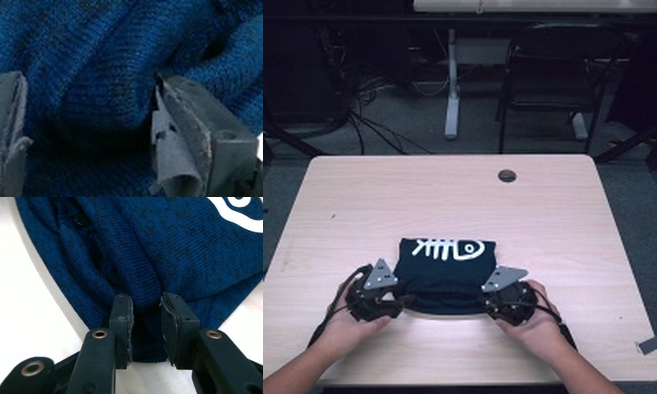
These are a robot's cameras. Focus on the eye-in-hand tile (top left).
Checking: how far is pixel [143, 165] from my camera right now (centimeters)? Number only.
11

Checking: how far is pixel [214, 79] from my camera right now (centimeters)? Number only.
11

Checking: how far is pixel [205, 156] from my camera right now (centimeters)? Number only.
8

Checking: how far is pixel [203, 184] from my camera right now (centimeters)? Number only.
8

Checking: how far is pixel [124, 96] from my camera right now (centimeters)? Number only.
10

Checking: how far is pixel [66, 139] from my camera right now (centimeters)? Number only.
11

